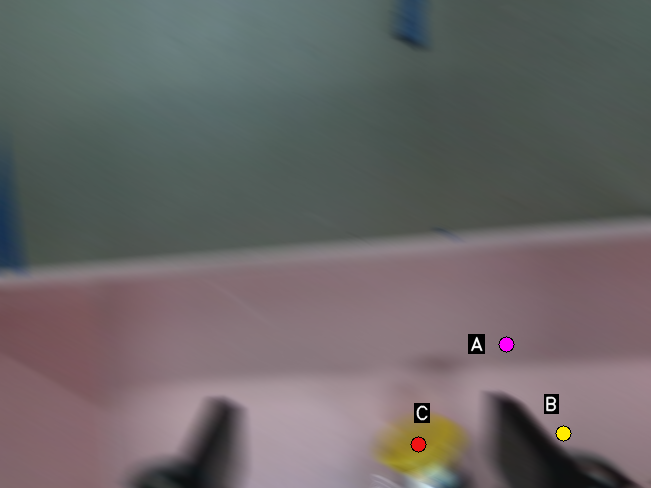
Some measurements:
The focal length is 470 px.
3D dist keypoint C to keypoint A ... 6.5 cm.
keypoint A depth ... 22.9 cm.
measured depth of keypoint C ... 20.9 cm.
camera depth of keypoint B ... 22.9 cm.
